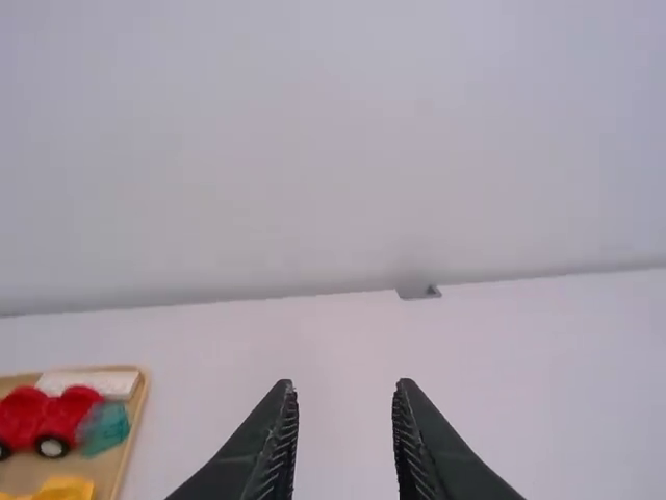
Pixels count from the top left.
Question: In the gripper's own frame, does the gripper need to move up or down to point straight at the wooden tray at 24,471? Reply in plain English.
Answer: In the end effector's frame, pointing straight at the wooden tray at 24,471 requires the gripper to move down.

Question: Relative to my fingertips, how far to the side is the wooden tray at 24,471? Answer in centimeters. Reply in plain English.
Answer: Relative to the jaws, the side-to-side position of the wooden tray at 24,471 is 27.1 cm to the left.

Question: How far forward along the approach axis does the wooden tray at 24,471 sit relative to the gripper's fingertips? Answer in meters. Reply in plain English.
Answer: The approach depth from the fingertips to the wooden tray at 24,471 is about 0.157 m.

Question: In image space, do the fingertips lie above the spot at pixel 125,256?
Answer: No.

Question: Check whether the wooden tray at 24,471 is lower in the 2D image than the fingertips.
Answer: Yes.

